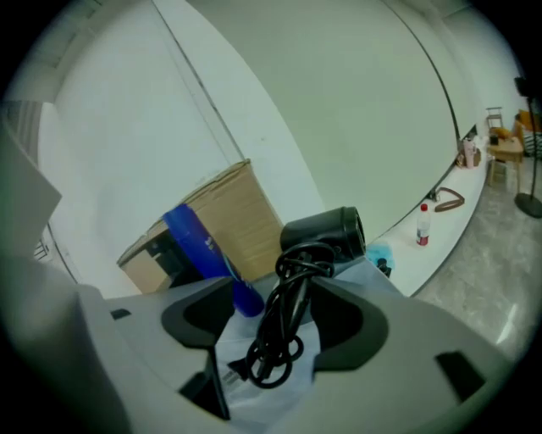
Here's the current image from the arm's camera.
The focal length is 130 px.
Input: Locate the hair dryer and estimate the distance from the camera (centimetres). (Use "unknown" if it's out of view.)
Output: (328, 237), 16 cm
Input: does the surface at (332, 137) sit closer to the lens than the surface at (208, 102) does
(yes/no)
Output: no
